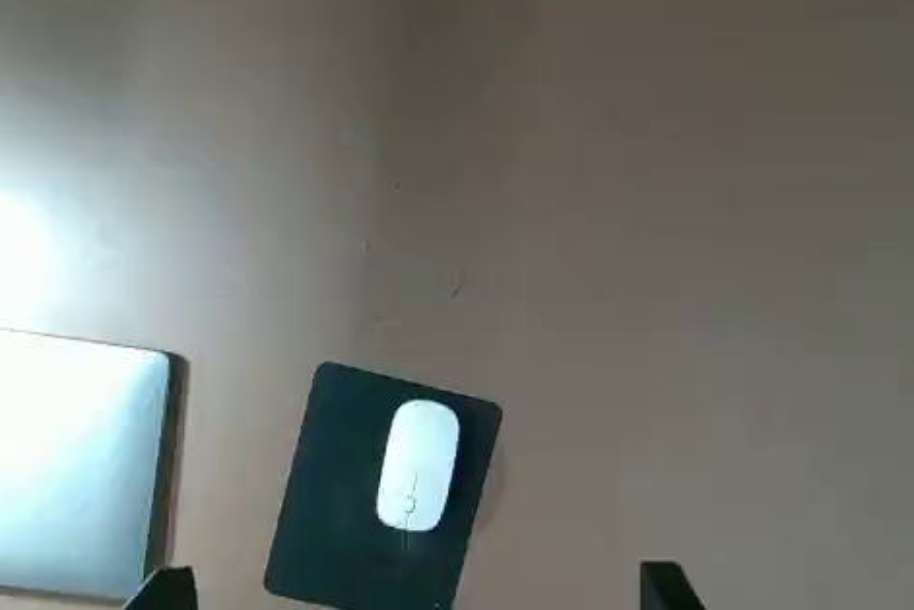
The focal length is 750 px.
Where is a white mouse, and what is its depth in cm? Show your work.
Location: (418, 465)
Opposite edges: (406, 528), (431, 403)
Span in pixels = sqrt((431 - 406)^2 + (528 - 403)^2) = 127 px
True span: about 10.9 cm
Depth = focal length * true span / span in pixels = 750 * 10.9 / 127 = 64.4 cm
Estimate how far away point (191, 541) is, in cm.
64.2
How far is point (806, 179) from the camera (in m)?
0.649
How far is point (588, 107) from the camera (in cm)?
63.5
